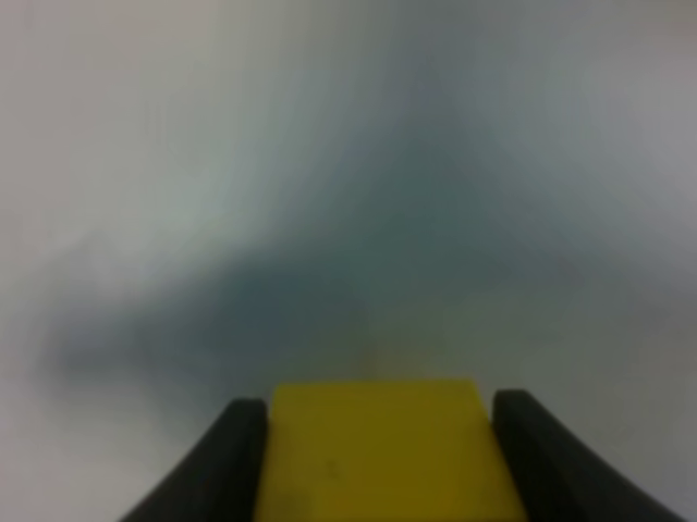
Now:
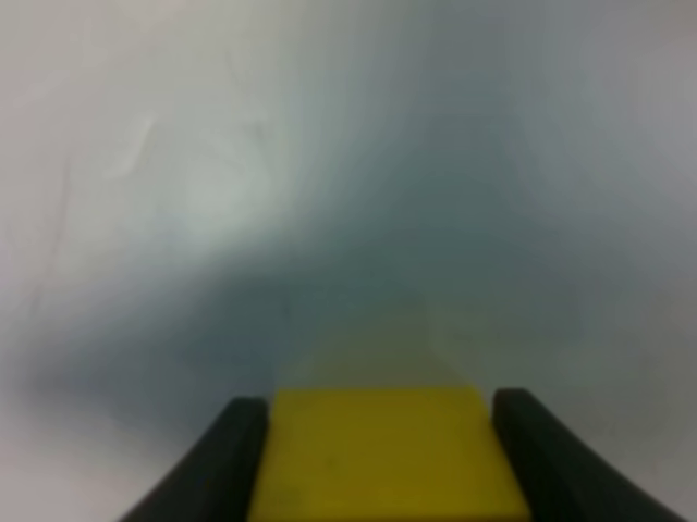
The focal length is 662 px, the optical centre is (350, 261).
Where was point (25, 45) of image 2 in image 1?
out of view
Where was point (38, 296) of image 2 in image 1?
out of view
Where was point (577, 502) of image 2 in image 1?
on the gripper
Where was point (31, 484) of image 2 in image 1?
out of view
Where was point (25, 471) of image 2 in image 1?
out of view
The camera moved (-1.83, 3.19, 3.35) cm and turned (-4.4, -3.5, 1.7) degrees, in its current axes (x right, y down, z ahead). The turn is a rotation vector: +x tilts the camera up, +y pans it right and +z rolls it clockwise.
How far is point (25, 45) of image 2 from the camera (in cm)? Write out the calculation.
Match in image 1: out of view, so can't triangulate
Depth by eye ≈ 13.5 cm
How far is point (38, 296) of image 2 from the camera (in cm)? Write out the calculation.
Match in image 1: out of view, so can't triangulate
Depth by eye ≈ 14.6 cm
